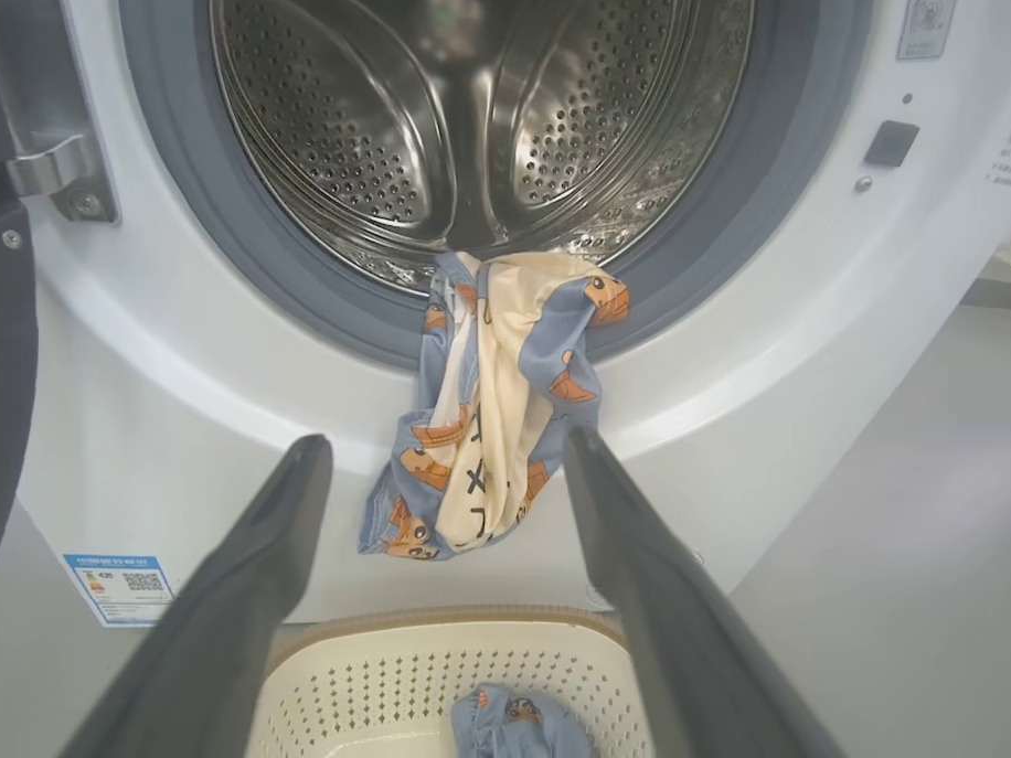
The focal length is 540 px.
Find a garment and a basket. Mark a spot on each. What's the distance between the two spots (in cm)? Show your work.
Garment: at (509, 726), depth ~ 38.7 cm
Basket: at (371, 676), depth ~ 39.8 cm
Difference in the image plane ~ 10.6 cm
Depth difference = 39.8 - 38.7 = 1.1 cm
Total distance = sqrt(difference in the image plane**2 + depth difference**2) = sqrt(10.6**2 + 1.1**2) = 10.7 cm
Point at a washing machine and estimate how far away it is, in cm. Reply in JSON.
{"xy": [214, 138], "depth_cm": 24.4}
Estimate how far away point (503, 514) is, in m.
0.33
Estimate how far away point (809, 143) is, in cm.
26.8
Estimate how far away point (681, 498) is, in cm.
40.8
